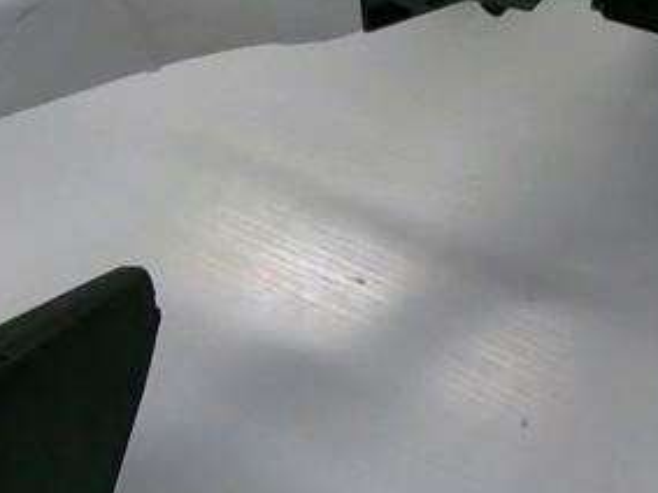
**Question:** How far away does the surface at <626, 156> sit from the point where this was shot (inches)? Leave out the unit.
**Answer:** 17.9

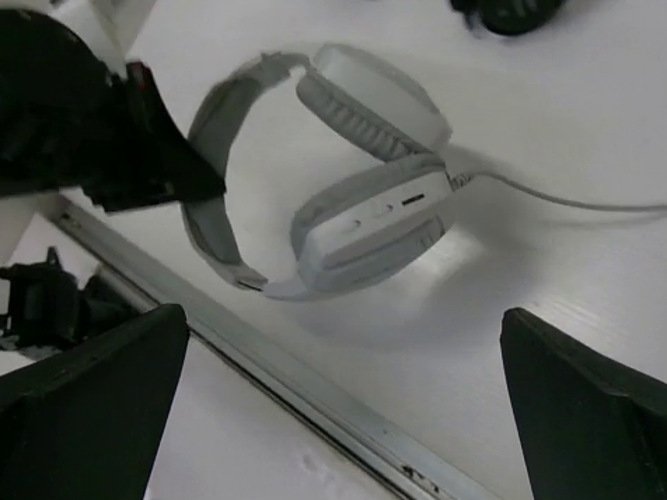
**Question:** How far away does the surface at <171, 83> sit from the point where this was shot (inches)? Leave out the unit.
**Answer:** 29.0

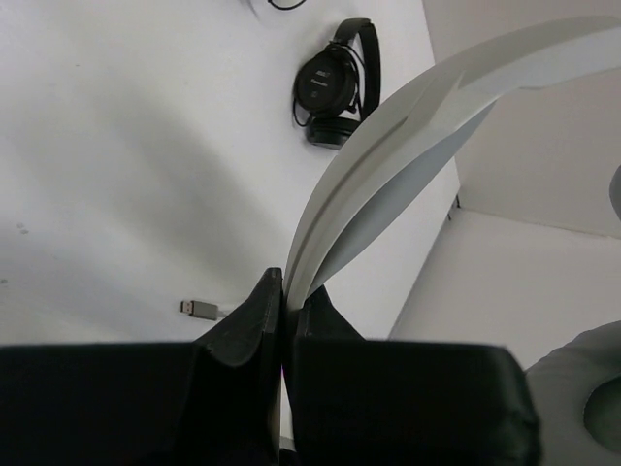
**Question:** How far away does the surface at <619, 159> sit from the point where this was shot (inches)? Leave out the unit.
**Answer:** 26.2

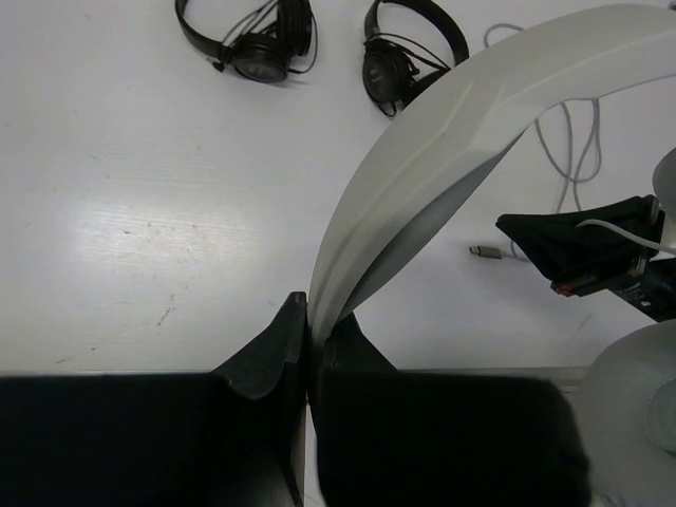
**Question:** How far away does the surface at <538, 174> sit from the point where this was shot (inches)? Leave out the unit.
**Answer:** 24.7

